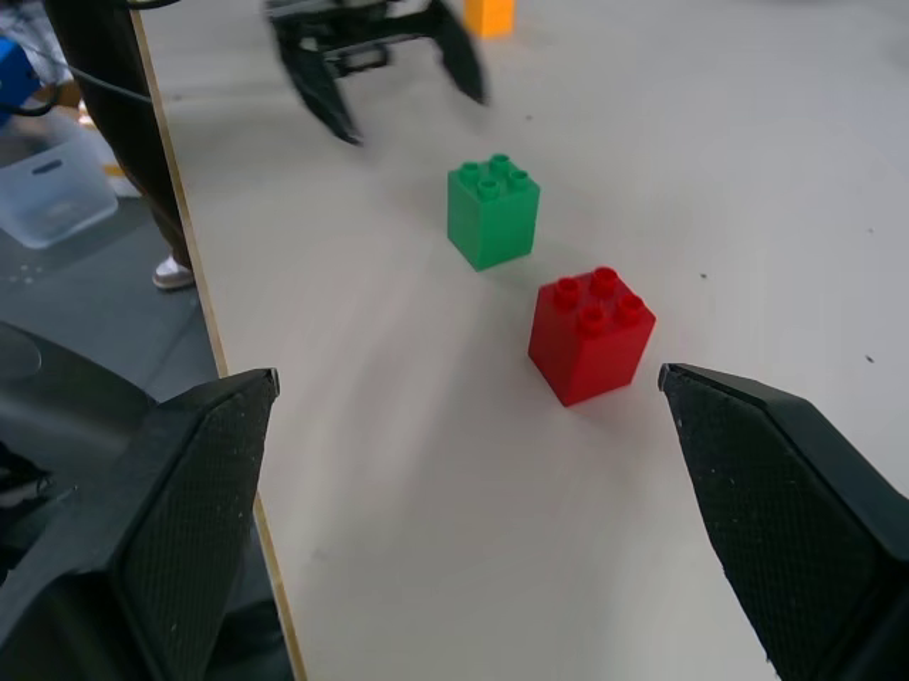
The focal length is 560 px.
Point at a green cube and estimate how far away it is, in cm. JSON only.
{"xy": [493, 197], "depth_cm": 24.0}
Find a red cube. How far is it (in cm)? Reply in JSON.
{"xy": [591, 325], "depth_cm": 18.5}
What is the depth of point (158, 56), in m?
0.429
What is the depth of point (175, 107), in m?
0.373
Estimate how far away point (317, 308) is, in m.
0.246
